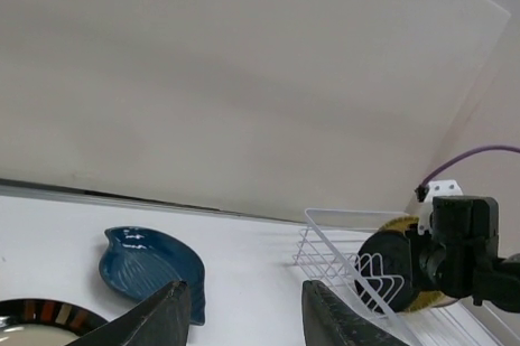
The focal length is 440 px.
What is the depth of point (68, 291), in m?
0.58
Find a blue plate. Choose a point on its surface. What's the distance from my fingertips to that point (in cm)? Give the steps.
Where the fingertips would meet: pixel (243, 287), depth ≈ 14.9 cm
Blue plate: pixel (144, 260), depth ≈ 65.5 cm
Forward = object depth − fingertip depth = 65.5 − 14.9 = 50.6 cm
Right of the fingertips ≈ -16.9 cm
Down from the fingertips ≈ 1.5 cm
Distance = √(forward² + right² + down²) = √(50.6² + (-16.9)² + 1.5²) = 53.4 cm
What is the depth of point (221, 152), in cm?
84.6
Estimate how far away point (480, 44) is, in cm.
92.0
